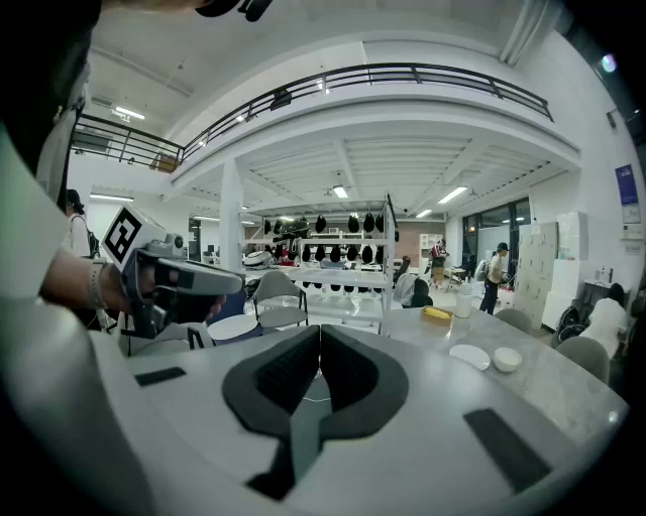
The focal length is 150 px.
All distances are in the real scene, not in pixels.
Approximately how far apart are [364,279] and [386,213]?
920 millimetres

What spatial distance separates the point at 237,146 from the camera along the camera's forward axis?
5.540 feet

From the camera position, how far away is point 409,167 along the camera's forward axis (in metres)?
2.44

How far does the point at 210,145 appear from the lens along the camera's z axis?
1825 millimetres

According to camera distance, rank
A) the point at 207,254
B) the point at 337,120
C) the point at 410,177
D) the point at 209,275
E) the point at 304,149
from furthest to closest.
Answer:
1. the point at 207,254
2. the point at 410,177
3. the point at 304,149
4. the point at 337,120
5. the point at 209,275

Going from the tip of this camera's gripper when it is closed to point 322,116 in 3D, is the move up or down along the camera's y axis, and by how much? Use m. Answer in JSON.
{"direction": "up", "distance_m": 1.460}

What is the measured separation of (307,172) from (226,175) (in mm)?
1609

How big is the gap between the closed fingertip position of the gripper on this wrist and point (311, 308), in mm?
1664

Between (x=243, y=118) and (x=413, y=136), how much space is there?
269.3 cm

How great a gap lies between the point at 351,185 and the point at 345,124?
1974 mm

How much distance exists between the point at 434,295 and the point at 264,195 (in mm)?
5130

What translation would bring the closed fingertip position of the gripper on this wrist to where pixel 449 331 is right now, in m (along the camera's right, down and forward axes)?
(0.595, 0.317, 0.426)

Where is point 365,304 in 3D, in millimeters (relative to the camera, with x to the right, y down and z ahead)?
(528, 652, 1753)

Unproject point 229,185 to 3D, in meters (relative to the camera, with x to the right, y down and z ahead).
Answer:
(-1.185, -0.838, 1.683)

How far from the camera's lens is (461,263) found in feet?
12.84

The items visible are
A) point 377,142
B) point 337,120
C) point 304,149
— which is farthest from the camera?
point 304,149

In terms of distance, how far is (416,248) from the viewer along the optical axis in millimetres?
4732

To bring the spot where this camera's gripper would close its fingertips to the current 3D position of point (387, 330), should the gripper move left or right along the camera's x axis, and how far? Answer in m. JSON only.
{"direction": "right", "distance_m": 0.304}

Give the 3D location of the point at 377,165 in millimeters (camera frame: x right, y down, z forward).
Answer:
(1007, -1583, 2504)

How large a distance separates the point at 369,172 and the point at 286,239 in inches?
91.49

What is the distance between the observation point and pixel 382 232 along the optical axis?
1899 mm

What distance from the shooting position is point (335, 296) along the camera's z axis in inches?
80.17

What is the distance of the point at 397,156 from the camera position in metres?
2.14

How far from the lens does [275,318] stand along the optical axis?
1.22 m

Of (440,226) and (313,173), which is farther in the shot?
(440,226)

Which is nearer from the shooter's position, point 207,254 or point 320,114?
point 320,114

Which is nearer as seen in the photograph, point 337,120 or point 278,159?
point 337,120
